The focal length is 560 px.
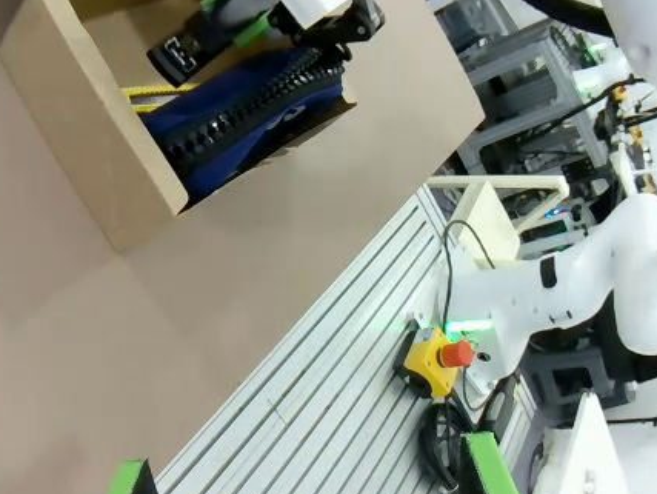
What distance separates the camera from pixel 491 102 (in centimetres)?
276.4

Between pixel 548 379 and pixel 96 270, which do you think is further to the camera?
pixel 548 379

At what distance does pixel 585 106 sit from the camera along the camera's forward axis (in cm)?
202.6

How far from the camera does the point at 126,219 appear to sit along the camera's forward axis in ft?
1.163

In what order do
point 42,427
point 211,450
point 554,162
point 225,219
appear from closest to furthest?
point 42,427, point 225,219, point 211,450, point 554,162

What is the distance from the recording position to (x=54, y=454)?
0.306 metres

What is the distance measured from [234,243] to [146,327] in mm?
112

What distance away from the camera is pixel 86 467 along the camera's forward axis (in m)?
0.321

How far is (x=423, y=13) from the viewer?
0.866 metres

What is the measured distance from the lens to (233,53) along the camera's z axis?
1.652 ft

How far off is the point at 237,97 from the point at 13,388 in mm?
238

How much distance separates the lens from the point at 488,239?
1244 mm

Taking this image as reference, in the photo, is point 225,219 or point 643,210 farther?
point 643,210

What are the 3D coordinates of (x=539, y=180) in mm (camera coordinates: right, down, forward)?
(520, -170, 1315)

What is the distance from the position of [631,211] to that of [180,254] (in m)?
0.652

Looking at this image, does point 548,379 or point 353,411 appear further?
point 548,379

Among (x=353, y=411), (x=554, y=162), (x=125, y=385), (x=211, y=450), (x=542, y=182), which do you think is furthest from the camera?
(x=554, y=162)

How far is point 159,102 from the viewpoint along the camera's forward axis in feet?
1.429

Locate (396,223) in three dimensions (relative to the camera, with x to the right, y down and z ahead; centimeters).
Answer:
(10.8, -3.7, 88.6)

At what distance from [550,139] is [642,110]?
1.773 ft

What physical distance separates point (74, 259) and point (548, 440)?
2.766 meters

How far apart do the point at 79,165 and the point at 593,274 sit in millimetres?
681

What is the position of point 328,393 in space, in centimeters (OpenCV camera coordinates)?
(0.1, 18.3, 68.6)
